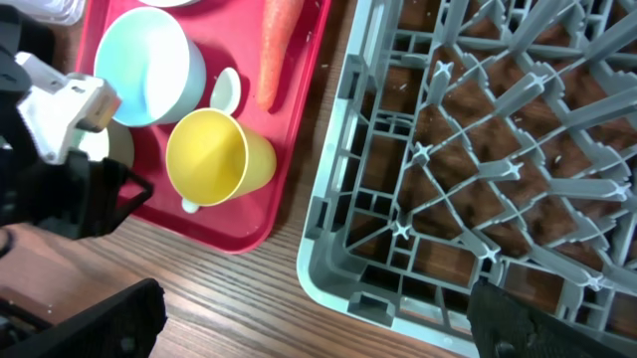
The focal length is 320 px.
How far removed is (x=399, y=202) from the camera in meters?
0.290

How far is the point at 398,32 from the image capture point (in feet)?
0.926

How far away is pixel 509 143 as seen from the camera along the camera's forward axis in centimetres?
26.8

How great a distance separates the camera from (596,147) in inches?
9.20

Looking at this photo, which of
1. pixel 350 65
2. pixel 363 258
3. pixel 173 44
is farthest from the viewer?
pixel 173 44

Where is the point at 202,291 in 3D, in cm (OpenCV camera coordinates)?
(-12.5, 12.6, 35.7)

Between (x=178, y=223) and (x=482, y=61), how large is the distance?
1.117 feet

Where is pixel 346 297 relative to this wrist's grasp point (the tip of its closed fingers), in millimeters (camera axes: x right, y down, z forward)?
(22, 48, 127)

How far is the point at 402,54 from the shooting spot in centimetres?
27.9

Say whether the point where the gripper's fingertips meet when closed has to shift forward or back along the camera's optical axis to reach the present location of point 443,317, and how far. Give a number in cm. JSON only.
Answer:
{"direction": "forward", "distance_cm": 12.7}

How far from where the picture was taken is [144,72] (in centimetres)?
37.0

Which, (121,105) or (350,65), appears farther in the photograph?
(121,105)

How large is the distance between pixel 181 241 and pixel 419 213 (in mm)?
259

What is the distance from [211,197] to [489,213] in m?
0.237

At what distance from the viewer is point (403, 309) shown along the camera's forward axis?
0.233m

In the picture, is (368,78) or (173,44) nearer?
(368,78)

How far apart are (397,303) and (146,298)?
0.183m

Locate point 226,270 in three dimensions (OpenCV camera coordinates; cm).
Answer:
(-9.6, 10.1, 34.8)

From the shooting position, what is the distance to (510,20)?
0.850ft

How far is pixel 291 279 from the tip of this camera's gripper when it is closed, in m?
0.244

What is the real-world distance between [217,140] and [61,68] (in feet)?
0.959

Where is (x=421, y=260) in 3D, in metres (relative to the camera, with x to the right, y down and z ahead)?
(0.095, 0.073, 0.288)

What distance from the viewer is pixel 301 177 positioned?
0.325 metres

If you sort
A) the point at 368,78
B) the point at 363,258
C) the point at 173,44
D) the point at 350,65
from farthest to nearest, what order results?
the point at 173,44
the point at 363,258
the point at 368,78
the point at 350,65

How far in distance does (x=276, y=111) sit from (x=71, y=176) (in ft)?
0.598

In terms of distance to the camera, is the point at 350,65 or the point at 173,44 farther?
the point at 173,44

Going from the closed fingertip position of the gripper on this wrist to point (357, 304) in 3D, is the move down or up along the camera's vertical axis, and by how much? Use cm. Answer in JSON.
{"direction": "down", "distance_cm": 5.4}
